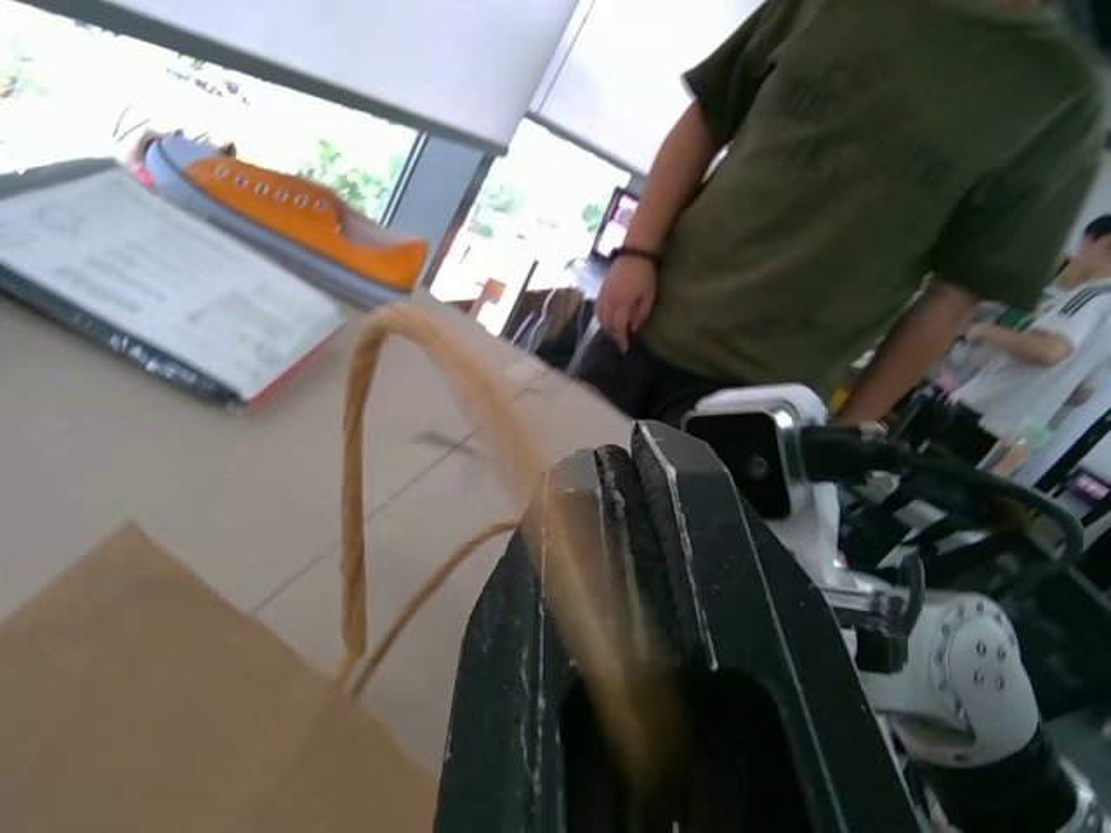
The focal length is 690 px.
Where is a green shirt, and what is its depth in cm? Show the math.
Pixel: (912, 139)
Endpoints: (717, 166), (1069, 227)
Apparent size = √((1069 - 717)² + (227 - 166)²) = 357 px
Physical size ≈ 45.0 cm
Depth = focal length · physical size / apparent size = 690 · 45.0 / 357 = 87.0 cm
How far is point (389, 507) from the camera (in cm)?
42.3
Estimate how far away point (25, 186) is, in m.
0.460
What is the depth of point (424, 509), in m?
0.438
